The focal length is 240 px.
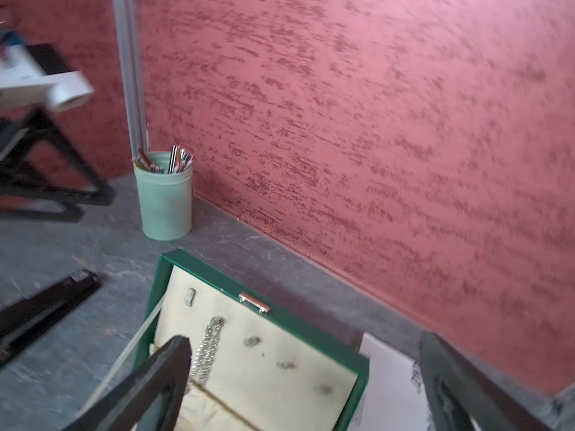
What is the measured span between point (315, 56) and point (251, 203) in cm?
36.8

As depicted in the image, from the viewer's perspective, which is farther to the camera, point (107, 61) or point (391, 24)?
point (107, 61)

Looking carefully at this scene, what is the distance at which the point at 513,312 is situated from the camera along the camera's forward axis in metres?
0.448

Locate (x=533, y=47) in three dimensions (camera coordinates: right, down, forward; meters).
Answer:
(0.336, -0.213, 0.304)

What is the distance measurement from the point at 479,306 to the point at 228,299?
511 mm

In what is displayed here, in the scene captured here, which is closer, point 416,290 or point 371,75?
point 371,75

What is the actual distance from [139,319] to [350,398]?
36.7 cm

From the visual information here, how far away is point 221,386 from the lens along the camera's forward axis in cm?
27.7

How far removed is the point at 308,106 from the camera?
1.598ft

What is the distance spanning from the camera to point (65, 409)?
1.044 ft

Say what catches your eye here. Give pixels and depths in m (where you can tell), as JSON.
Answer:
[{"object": "silvery jewelry chain", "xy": [210, 347]}, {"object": "mint green pencil cup", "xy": [166, 202], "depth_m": 0.519}, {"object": "black stapler-like bar", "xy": [31, 320], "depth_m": 0.356}]

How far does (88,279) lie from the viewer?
1.397 feet

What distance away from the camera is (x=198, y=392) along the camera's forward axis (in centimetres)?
27.8

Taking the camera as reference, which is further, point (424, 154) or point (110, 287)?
point (110, 287)

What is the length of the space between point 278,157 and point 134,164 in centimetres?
29.3

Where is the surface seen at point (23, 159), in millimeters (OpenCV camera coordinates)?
(-190, -38, 184)

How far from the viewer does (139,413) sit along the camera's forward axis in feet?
0.233

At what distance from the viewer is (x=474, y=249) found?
439mm
